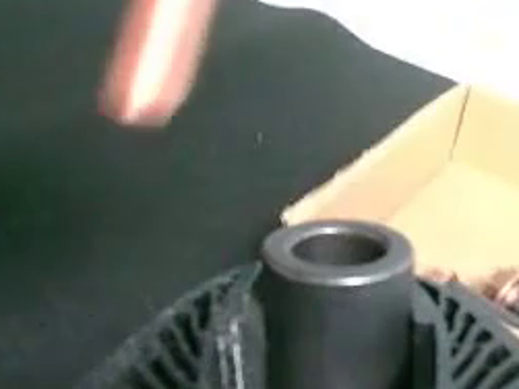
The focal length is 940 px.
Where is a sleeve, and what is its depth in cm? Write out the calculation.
Location: (331, 387)
Opposite edges: (267, 374), (412, 374)
Span in pixels = 412 - 267 = 145 px
Physical span: about 1.9 cm
Depth = focal length * physical span / span in pixels = 940 * 1.9 / 145 = 12.3 cm
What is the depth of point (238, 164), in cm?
41.4
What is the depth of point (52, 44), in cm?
47.4
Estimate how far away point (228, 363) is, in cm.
11.4
